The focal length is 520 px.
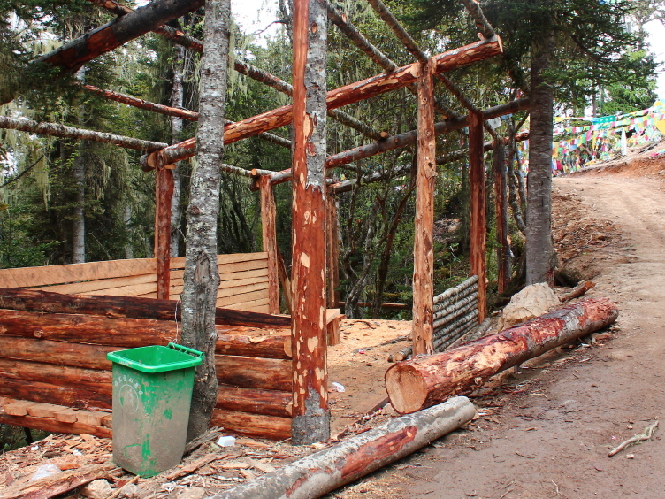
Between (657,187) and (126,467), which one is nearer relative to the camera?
(126,467)

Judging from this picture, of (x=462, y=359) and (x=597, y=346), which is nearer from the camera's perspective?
(x=462, y=359)

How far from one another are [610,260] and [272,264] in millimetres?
5942

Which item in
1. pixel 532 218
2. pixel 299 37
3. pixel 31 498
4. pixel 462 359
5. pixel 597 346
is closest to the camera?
pixel 31 498

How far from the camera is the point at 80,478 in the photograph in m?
3.05

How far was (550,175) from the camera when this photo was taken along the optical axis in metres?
7.42

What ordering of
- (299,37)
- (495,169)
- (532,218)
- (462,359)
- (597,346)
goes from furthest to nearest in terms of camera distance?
(495,169) > (532,218) > (597,346) > (462,359) > (299,37)

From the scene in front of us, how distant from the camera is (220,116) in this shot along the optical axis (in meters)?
3.34

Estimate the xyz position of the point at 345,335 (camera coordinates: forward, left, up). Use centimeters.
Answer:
(860, -20, -141)

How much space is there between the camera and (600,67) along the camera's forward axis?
6.67 metres

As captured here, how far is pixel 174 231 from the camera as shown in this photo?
10520 millimetres

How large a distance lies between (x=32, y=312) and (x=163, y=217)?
8.48 feet

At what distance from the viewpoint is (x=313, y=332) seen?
337 cm

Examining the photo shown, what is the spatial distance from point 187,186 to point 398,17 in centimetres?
608

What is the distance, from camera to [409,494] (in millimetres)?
2813

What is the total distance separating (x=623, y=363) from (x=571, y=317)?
70cm

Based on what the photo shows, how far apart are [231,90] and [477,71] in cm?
432

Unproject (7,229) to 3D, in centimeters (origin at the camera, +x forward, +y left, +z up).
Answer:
(1158, 745, 46)

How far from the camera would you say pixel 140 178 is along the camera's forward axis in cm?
1297

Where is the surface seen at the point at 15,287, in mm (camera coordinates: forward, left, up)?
(5193, 3243, -392)

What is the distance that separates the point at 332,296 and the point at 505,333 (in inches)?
224

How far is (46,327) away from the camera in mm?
4525

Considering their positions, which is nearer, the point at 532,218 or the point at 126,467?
the point at 126,467
